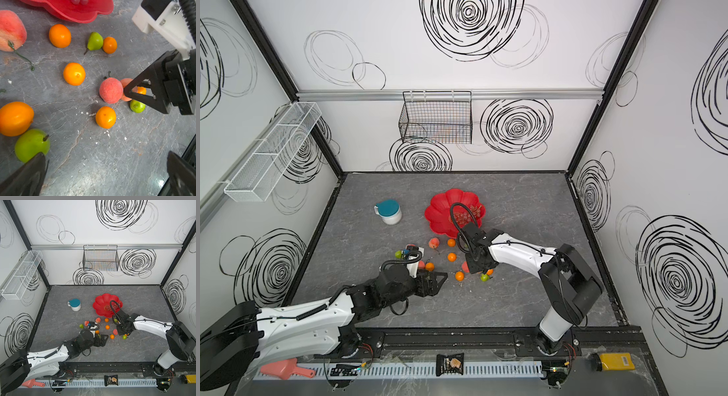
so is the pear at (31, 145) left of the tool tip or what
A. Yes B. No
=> A.
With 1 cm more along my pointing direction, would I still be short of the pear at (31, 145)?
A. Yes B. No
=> A.
